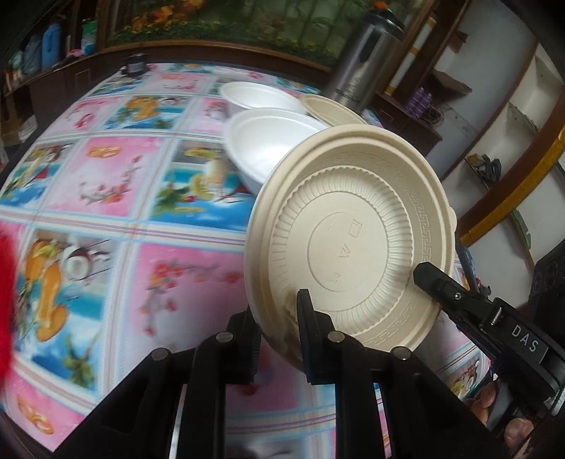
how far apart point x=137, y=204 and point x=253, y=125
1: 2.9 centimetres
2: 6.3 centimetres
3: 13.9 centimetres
3
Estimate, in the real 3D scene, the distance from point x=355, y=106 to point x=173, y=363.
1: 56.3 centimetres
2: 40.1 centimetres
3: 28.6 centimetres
1
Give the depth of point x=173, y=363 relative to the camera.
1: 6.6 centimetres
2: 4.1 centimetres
1
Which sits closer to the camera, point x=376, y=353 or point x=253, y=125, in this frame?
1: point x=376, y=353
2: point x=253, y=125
1
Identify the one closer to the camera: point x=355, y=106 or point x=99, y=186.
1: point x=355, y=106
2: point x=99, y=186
2
